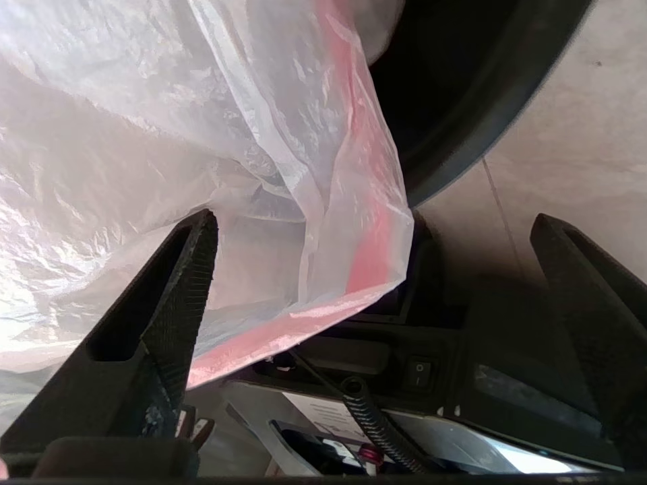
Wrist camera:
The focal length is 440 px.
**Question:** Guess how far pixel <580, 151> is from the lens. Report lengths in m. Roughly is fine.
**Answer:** 0.38 m

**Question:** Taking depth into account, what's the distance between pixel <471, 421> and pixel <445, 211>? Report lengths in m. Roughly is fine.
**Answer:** 0.25 m

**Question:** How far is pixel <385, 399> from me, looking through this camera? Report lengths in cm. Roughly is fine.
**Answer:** 34 cm

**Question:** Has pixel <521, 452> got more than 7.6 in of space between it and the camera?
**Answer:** yes

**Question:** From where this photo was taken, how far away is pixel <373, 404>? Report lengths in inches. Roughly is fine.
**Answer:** 13 in

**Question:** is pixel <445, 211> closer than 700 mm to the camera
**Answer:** yes

